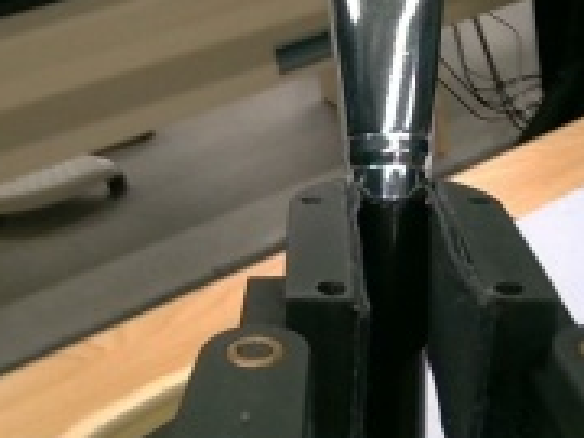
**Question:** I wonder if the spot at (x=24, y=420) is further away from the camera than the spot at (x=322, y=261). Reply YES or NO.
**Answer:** YES

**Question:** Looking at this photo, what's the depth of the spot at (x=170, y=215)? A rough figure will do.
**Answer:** 176 centimetres

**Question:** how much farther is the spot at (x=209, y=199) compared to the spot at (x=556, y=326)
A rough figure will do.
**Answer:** 171 centimetres

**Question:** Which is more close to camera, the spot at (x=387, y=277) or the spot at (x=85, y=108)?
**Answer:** the spot at (x=387, y=277)

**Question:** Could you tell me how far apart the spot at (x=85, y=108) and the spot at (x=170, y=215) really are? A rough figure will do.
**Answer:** 47 centimetres

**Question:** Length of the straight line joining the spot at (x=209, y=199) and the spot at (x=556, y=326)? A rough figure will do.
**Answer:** 173 centimetres

